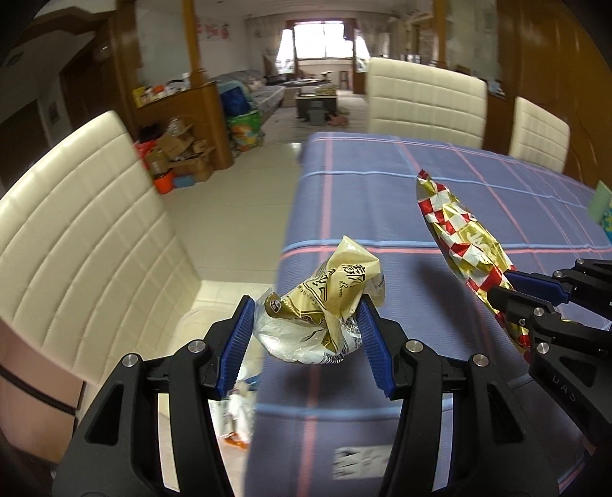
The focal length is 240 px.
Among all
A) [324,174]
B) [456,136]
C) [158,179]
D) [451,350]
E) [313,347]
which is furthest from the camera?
[158,179]

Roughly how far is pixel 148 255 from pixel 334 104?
10.204ft

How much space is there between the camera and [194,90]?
153.7cm

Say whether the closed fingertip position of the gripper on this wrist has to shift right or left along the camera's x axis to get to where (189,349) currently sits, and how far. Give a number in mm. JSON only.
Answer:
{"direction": "left", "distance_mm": 40}

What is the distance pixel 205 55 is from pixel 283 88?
1.64m

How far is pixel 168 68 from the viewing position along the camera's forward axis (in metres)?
1.47

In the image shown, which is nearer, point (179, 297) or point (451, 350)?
point (451, 350)

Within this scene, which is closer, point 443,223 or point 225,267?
point 443,223

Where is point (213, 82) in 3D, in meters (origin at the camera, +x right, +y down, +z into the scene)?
(-0.802, -1.422, 1.582)

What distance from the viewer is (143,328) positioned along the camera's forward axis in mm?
375

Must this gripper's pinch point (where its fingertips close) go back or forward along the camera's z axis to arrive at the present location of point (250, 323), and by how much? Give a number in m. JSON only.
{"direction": "back", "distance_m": 0.024}

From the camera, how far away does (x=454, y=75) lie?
0.45 metres

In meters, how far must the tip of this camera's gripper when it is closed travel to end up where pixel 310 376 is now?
0.07

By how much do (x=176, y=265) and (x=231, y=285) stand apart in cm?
16.4

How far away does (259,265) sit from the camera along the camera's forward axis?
4.099ft

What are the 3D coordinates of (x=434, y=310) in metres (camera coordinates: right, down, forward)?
(0.118, 0.059, 0.187)

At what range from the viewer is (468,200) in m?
0.30

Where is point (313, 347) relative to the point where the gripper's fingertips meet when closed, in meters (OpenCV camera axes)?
(0.004, 0.008, -0.037)

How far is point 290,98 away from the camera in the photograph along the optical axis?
3.78 metres

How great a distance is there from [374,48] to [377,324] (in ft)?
19.64

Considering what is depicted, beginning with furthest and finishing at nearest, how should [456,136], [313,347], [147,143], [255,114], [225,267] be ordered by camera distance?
1. [255,114]
2. [147,143]
3. [225,267]
4. [456,136]
5. [313,347]

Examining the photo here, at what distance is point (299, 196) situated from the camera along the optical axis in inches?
13.37

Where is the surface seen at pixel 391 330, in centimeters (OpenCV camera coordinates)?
(3.3, 3.2, 8.2)

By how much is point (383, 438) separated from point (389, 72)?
2.398 ft

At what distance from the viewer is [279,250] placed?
1.32 m

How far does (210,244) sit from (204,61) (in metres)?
3.22

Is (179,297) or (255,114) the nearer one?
(179,297)
